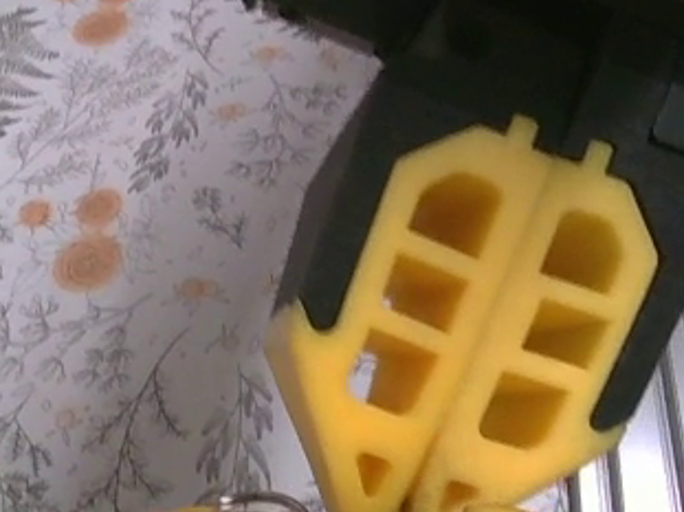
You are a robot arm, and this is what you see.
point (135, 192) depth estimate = 51.2cm
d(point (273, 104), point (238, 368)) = 19.3cm
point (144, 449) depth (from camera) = 41.0cm
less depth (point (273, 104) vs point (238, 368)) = Point (238, 368)
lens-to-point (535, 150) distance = 11.5cm
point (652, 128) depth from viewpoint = 11.6cm
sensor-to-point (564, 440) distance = 12.0cm
